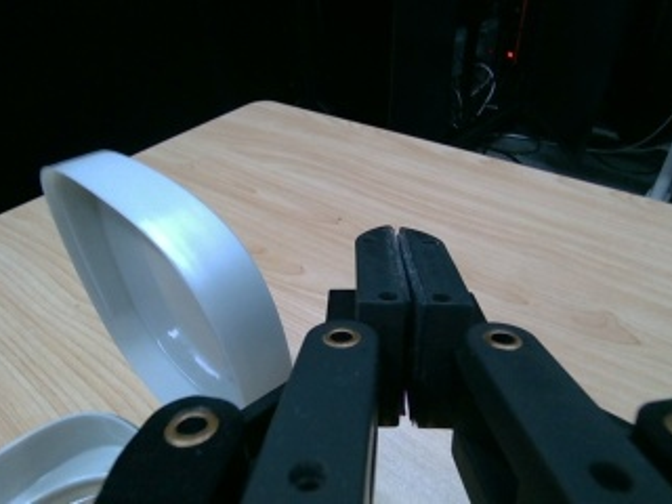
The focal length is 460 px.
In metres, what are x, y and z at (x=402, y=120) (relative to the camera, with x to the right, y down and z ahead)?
(0.202, -0.398, 1.377)

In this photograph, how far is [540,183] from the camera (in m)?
0.408

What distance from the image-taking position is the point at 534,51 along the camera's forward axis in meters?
1.565

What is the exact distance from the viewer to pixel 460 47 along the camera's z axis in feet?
4.949

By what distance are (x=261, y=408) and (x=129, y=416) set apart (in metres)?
0.226

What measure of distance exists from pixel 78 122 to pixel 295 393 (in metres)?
1.134

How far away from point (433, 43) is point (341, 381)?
1.398 metres

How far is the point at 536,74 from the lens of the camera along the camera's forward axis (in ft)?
5.155

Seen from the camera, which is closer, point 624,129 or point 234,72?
point 234,72

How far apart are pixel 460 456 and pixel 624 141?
1.943 metres

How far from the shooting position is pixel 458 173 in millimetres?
432

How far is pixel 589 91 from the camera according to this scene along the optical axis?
1.321 meters

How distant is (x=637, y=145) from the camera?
1.617 meters

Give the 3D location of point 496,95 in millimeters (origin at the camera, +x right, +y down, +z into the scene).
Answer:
(610, -593, 1696)

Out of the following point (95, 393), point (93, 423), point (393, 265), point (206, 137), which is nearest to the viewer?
point (393, 265)

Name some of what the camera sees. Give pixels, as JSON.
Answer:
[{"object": "lid", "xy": [160, 278]}]

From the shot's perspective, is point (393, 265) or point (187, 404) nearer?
point (187, 404)

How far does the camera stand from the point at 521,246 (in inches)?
13.42
